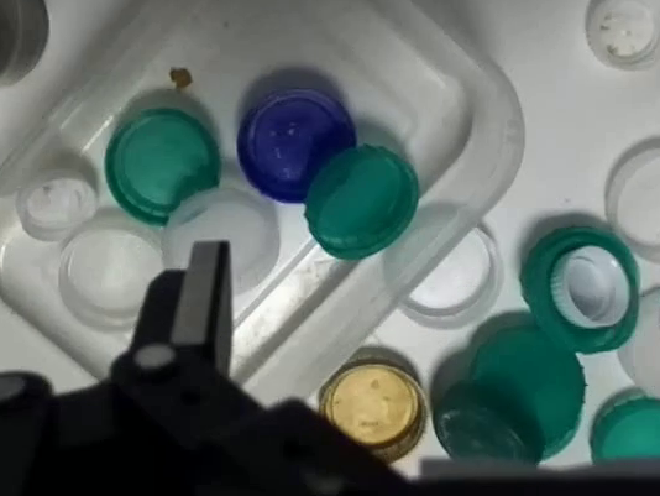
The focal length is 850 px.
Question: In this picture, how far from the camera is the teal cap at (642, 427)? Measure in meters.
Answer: 0.311 m

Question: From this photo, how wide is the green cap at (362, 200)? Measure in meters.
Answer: 0.033 m

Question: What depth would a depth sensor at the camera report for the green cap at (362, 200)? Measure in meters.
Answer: 0.270 m

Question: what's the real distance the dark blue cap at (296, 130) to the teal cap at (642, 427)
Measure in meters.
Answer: 0.168 m

